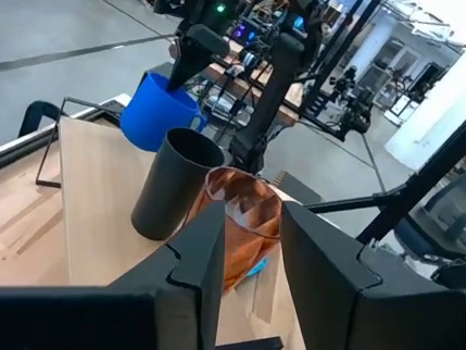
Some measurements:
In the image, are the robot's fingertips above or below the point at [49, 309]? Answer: Above.
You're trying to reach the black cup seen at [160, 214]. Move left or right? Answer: Left.
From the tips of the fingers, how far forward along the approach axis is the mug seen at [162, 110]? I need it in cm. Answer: ~39.6 cm.
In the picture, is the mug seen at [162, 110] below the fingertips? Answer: No.
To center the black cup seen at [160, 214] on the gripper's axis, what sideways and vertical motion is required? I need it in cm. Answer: 8.9 cm left and 15.1 cm down.
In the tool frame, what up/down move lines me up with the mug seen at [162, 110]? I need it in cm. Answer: 5.3 cm down.
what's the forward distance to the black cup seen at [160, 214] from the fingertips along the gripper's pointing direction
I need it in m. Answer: ~0.272 m.
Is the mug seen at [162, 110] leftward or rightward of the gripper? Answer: Left.
